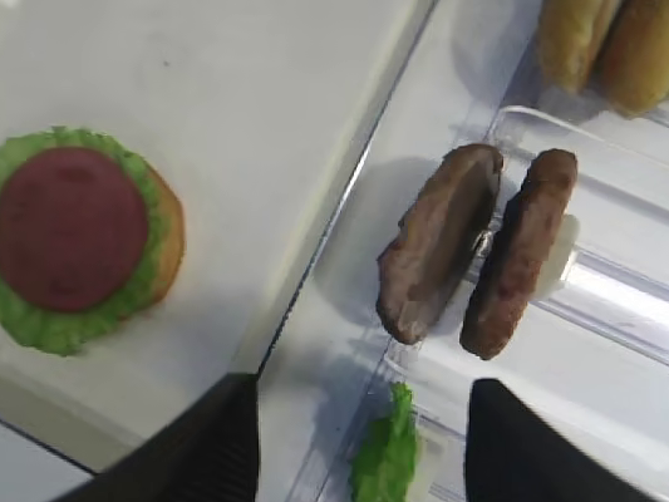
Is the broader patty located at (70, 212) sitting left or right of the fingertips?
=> To reach the broader patty located at (70, 212), the hand has to go left.
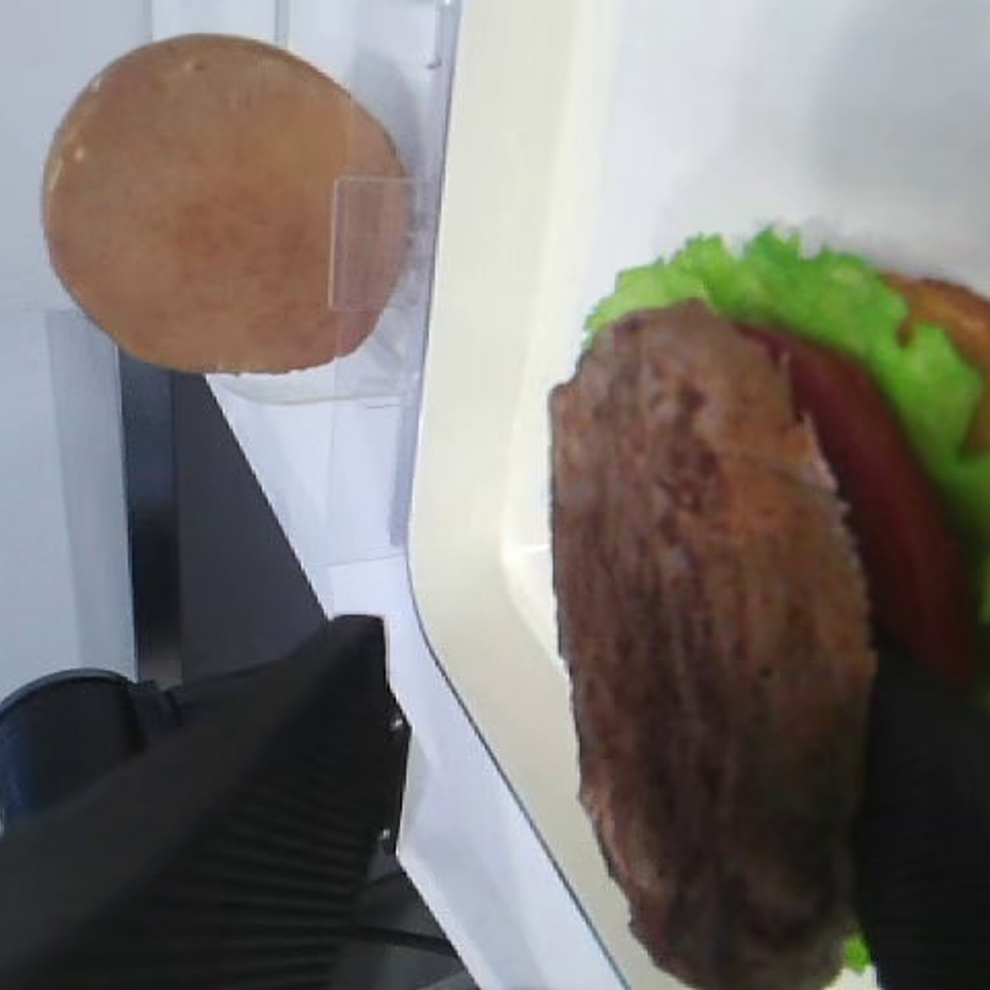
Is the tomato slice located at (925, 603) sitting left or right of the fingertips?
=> To reach the tomato slice located at (925, 603), the hand has to go right.
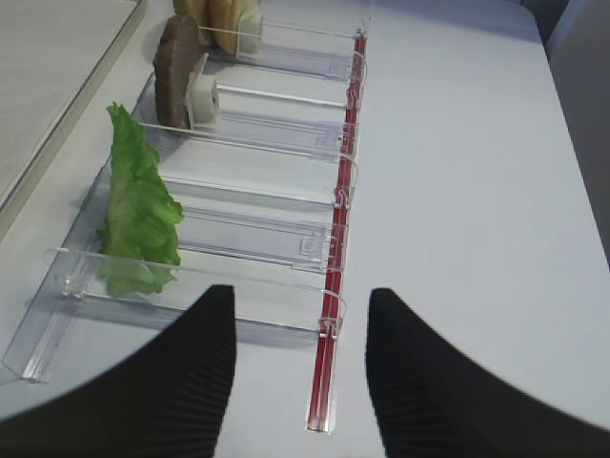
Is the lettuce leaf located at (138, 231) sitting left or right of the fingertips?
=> To reach the lettuce leaf located at (138, 231), the hand has to go left.
